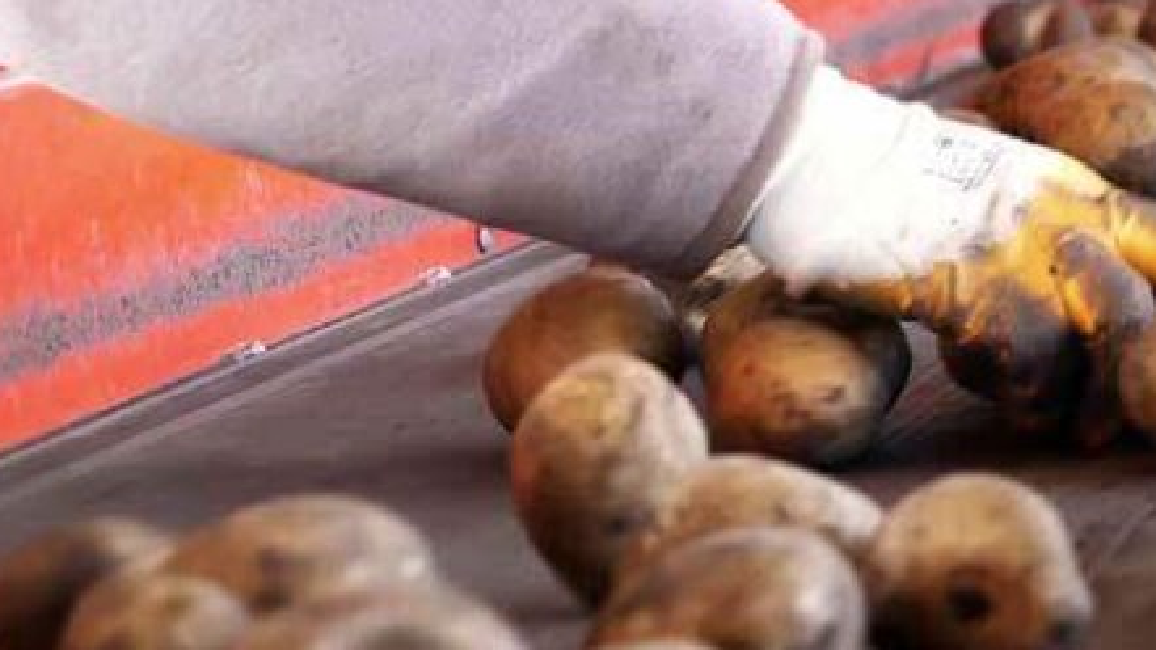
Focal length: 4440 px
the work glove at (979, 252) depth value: 1.68 m
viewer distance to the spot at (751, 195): 1.66 m
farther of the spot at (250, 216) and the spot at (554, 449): The spot at (250, 216)
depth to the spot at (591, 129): 1.62 m
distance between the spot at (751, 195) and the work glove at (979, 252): 0.09 m
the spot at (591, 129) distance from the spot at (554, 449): 0.18 m
